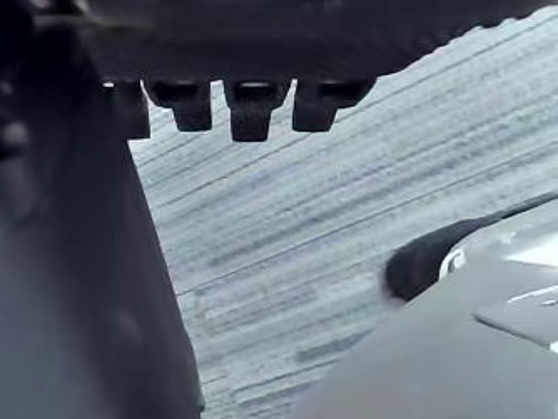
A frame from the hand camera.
Depth-wise, which is further back, the point at <542, 40> or the point at <192, 369>? Reply in plain English.
Answer:
The farther one is the point at <542, 40>.
Need depth of the point at <552, 376> from the camera. Reply in plain English.
Answer:
It's about 9.0 centimeters away.
quick q: the point at <461, 69> under 73 centimeters from the cam?
Answer:
Yes.
Please estimate how far the point at <547, 202> lies from the point at <552, 376>. Reply in plain English.
Answer:
Roughly 51.4 centimeters in a straight line.
I want to know how far the point at <304, 201> is from the camera. Reply in plain English.
Answer:
Approximately 60.7 centimeters.
The point at <413, 292>: less than 33 centimeters from camera?
Answer:
No.
I'd like the distance from the camera to the point at <547, 202>. Reply in plain English.
Answer:
Roughly 55.3 centimeters from the viewpoint.
dist the point at <542, 40> to the point at <304, 201>? Reply in plain English.
Answer:
Approximately 28.7 centimeters.
